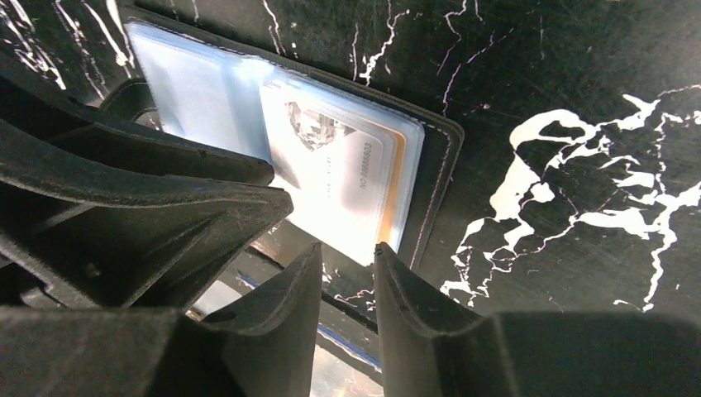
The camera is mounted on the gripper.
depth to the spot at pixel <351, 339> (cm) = 33.6
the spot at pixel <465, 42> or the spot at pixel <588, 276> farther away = spot at pixel <588, 276>
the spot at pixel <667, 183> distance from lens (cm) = 9.6
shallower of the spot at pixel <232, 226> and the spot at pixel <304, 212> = spot at pixel <232, 226>
